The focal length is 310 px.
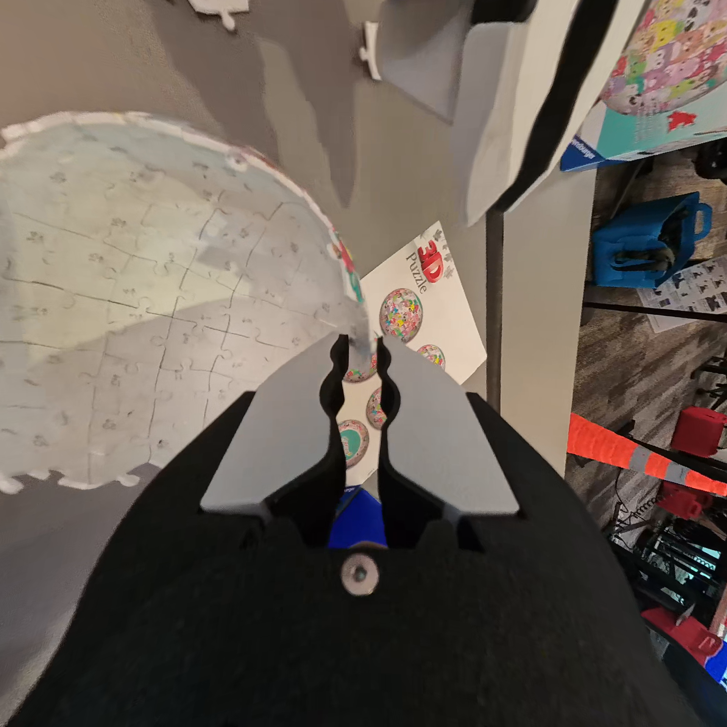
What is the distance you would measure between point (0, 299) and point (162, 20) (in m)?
0.146

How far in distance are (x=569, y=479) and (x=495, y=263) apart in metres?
2.416

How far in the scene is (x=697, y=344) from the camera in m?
2.845

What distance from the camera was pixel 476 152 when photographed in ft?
0.310

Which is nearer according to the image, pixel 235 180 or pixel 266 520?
pixel 266 520

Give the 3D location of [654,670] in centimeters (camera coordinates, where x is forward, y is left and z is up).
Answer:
(4.3, -4.1, -4.4)

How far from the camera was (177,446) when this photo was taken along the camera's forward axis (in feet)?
0.492

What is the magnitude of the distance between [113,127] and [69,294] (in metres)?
0.077

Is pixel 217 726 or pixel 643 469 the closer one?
pixel 217 726

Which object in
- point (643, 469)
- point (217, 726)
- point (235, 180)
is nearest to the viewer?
point (217, 726)

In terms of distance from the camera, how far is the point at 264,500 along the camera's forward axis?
0.208 ft

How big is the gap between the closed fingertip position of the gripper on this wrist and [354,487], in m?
0.174

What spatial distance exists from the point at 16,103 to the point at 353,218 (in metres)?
0.161

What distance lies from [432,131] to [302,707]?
29.1 centimetres

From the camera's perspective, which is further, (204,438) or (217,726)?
(204,438)

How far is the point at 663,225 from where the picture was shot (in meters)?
1.444

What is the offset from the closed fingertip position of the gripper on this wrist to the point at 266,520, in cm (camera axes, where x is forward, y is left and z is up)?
(-8.1, 1.9, -4.2)

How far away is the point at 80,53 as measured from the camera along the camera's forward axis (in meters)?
0.131

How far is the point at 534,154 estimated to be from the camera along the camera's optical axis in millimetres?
120

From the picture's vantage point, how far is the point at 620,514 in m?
2.784

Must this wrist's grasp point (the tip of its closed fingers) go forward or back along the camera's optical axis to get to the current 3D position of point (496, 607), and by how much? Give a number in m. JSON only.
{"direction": "back", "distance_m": 0.097}

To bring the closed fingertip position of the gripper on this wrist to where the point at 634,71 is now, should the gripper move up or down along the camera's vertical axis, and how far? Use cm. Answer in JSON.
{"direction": "up", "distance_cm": 22.2}

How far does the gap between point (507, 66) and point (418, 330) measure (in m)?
0.194

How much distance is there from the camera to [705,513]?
11.179 feet

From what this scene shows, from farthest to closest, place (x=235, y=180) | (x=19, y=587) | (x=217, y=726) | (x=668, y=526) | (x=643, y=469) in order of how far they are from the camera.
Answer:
(x=668, y=526) → (x=643, y=469) → (x=19, y=587) → (x=235, y=180) → (x=217, y=726)

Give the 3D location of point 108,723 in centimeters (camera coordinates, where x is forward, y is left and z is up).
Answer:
(3.6, 3.0, -4.2)

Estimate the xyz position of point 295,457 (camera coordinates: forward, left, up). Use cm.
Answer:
(7.2, 1.6, -2.2)
